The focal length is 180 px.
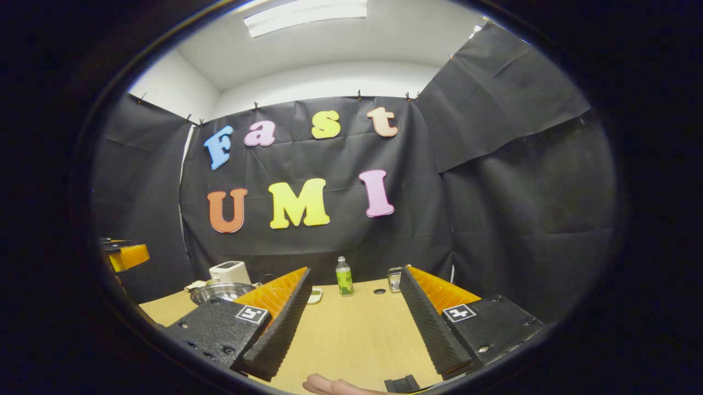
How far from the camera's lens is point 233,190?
91.6 centimetres

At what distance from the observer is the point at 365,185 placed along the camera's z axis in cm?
103.5

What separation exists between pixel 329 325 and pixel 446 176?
40.85 inches

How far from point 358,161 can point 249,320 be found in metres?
1.07

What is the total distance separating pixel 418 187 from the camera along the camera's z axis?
1.02 meters

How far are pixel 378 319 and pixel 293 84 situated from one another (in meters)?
2.06

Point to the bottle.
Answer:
[344, 276]

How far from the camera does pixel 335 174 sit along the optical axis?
106.2 cm

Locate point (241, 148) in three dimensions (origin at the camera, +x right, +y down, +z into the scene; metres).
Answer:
(-0.748, -0.405, 0.974)

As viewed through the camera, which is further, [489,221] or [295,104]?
[295,104]

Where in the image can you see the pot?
(219, 292)

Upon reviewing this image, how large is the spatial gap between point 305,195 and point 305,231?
243 millimetres

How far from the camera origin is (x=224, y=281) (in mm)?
539

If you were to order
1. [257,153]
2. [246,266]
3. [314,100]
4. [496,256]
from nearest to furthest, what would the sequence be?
[496,256] < [246,266] < [257,153] < [314,100]

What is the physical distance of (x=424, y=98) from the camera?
1.01 m

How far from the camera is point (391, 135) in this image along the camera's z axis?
3.596ft

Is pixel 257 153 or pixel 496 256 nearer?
pixel 496 256

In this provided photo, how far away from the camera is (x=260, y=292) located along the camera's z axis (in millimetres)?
93

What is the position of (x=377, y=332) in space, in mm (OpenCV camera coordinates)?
(69, 424, 372)
